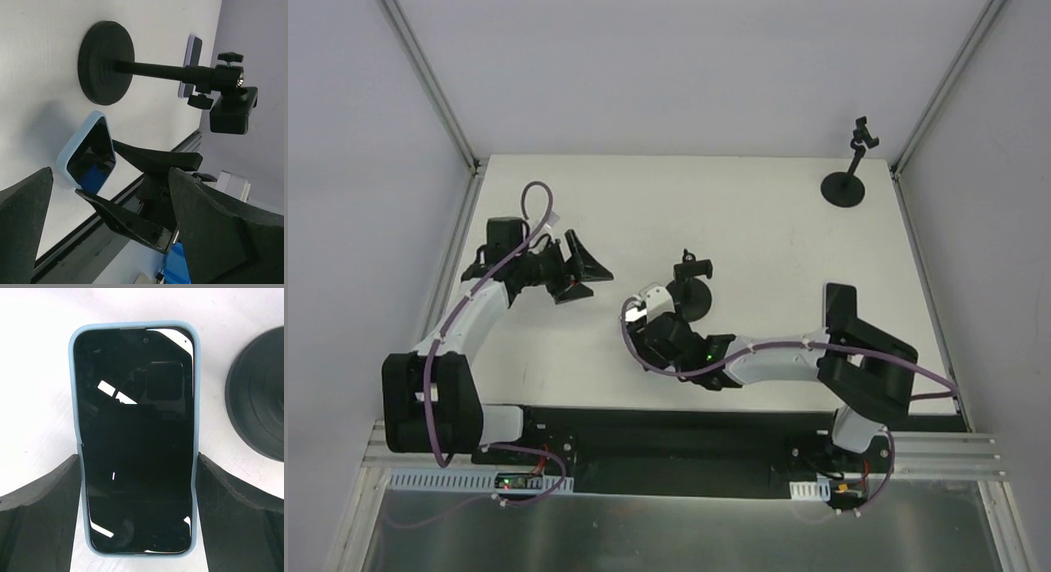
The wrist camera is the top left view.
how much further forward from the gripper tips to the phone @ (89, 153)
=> around 7.7 centimetres
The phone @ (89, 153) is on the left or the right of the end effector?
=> left
